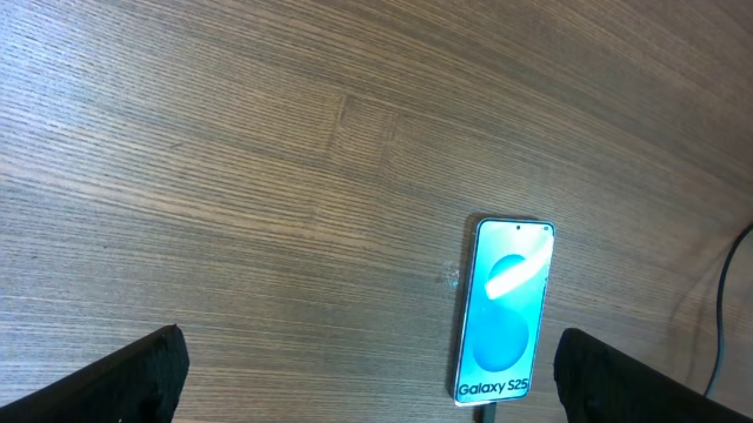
What direction, left or right, puts the gripper in line with the phone located at column 513, row 242?
A. right B. left
A. right
Would a 40 centimetres advance of the TCP along its approach vector fall short of the phone located at column 513, row 242?
A. Yes B. No
B. No
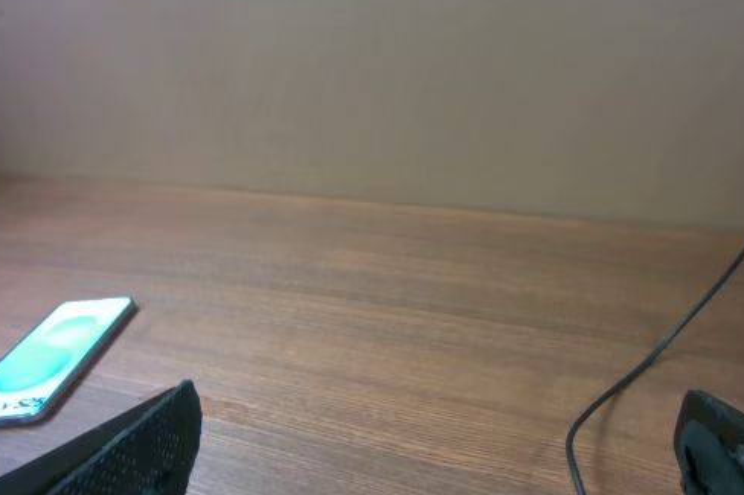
What direction, left or right, puts the gripper in line with the phone located at column 14, row 393?
A. right B. left
B. left
Would a 10 centimetres advance of the TCP along its approach vector fall short of the phone located at column 14, row 393?
A. No B. Yes
B. Yes
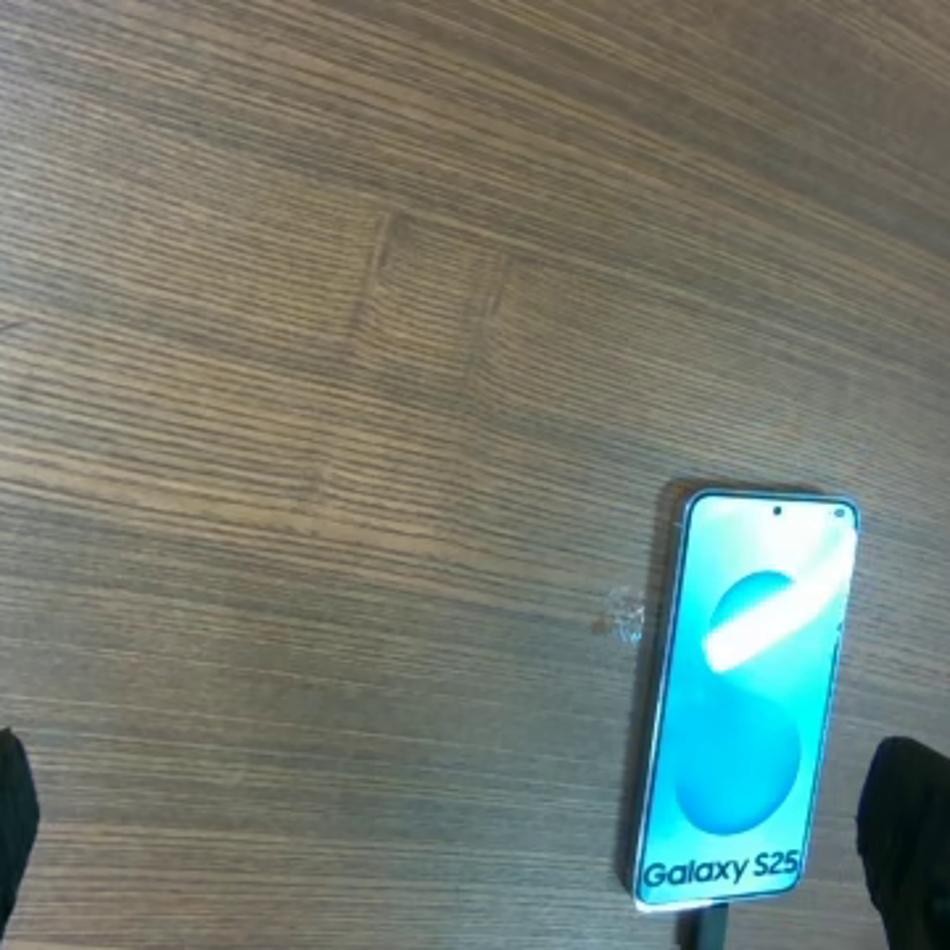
What direction, left or right, puts the gripper in line with the phone located at column 766, row 544?
A. left B. right
B. right
Would a 7 centimetres advance of the TCP along its approach vector fall short of the phone located at column 766, row 544?
A. Yes B. No
A. Yes
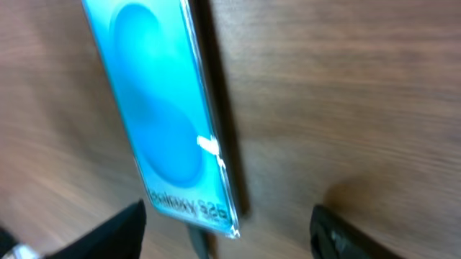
What direction, left or right, puts the gripper in line with the phone located at column 145, row 32?
A. right B. left
B. left
